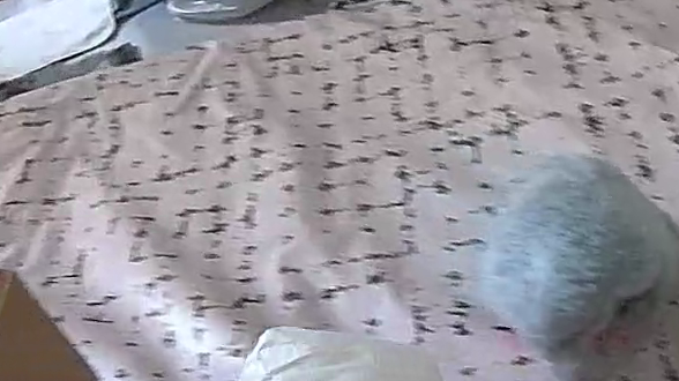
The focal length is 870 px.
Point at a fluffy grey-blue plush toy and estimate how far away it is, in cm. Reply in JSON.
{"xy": [581, 248], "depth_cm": 31.8}
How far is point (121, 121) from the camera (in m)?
0.591
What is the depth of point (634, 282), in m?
0.322
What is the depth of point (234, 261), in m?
0.464
